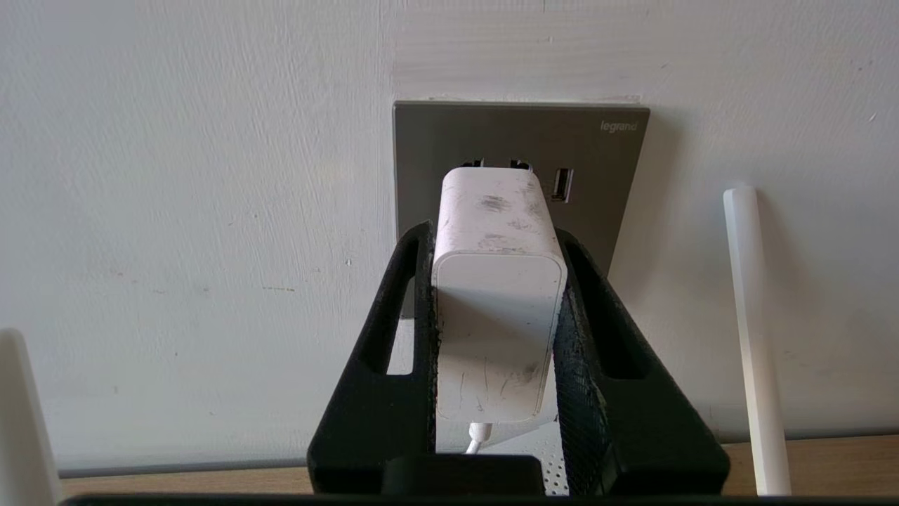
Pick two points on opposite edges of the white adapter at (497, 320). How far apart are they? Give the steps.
Actual size ≈ 7.2 cm
Edges: (492, 423), (505, 167)
Size in pixels = sqrt((505 - 492)^2 + (423 - 167)^2) = 256 px
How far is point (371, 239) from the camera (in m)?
0.181
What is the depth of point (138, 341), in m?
0.205
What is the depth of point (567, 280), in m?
0.102
